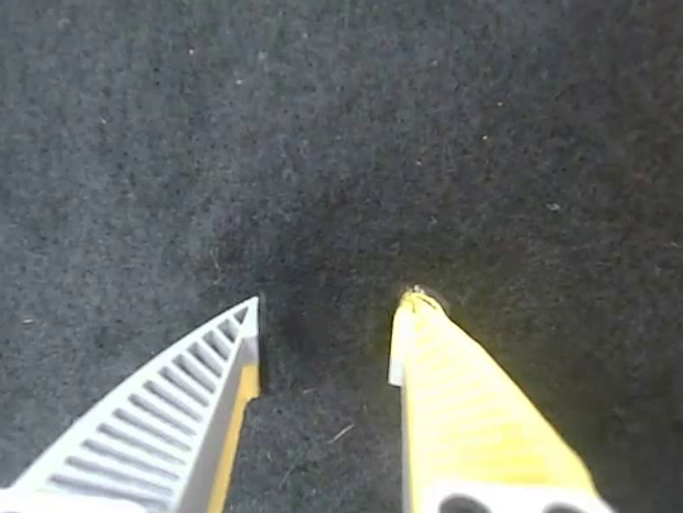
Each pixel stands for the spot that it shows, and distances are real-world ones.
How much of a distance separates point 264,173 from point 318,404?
0.055 metres

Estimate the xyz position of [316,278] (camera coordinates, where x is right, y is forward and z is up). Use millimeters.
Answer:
(-6, 138, -5)

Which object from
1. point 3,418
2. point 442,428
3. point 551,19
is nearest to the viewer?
point 442,428

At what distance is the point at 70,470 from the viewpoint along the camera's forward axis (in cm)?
8.3

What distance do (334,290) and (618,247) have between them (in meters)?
0.061

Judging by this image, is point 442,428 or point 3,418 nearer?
point 442,428

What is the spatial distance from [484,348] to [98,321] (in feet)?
0.303

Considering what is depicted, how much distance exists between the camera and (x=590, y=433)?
13.8 centimetres

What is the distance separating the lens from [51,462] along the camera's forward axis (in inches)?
3.32

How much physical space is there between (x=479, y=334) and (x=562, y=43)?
0.064 metres

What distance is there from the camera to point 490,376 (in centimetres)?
10.3

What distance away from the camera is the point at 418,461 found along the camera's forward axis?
0.089 metres

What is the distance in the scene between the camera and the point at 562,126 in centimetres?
12.8

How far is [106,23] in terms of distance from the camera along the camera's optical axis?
13.2 cm

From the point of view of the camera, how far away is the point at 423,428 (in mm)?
94

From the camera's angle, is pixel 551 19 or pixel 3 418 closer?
pixel 551 19

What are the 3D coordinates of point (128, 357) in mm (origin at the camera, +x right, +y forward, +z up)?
(-52, 147, -25)

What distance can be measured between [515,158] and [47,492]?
10.5 centimetres

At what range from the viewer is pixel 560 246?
0.132 metres

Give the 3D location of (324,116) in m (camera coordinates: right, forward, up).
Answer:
(-0.004, 0.131, 0.031)

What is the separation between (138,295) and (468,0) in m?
0.099

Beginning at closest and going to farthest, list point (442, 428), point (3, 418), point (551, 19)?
point (442, 428) < point (551, 19) < point (3, 418)
